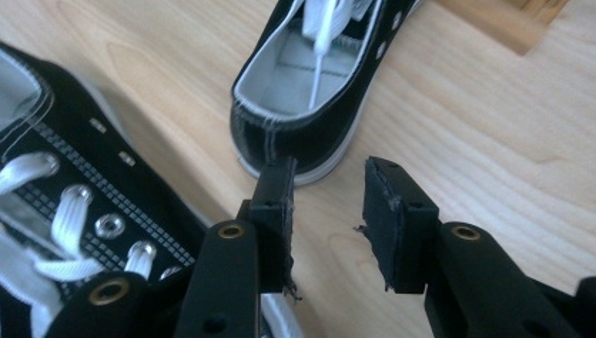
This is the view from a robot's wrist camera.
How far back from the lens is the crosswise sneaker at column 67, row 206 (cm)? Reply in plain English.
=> The crosswise sneaker at column 67, row 206 lies at roughly 11.2 cm from the camera.
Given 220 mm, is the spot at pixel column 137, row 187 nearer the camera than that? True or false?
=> true
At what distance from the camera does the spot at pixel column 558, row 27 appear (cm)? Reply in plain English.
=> Along the camera's viewing axis, the spot at pixel column 558, row 27 is 21.5 cm out.
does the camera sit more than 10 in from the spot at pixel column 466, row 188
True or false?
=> false
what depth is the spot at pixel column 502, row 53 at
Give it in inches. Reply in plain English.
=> In this image, the depth of the spot at pixel column 502, row 53 is roughly 8.3 in.
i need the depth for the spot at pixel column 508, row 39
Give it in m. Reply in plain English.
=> The distance between the lens and the spot at pixel column 508, row 39 is 0.207 m.
